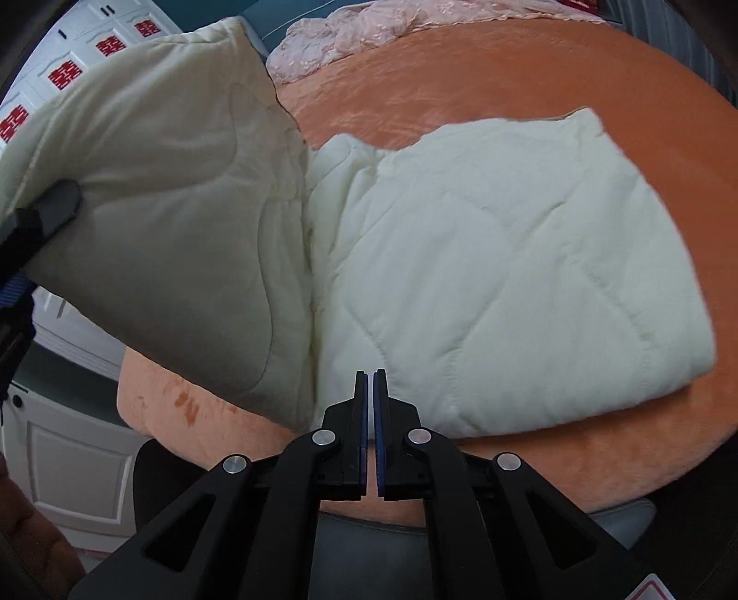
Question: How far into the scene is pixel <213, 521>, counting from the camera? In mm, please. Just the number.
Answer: 42

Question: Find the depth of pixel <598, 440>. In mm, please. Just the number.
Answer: 123

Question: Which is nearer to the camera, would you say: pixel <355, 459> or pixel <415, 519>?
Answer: pixel <355, 459>

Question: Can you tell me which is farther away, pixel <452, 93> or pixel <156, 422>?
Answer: pixel <452, 93>

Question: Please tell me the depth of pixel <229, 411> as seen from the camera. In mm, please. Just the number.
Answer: 259

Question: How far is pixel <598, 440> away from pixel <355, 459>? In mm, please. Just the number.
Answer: 162

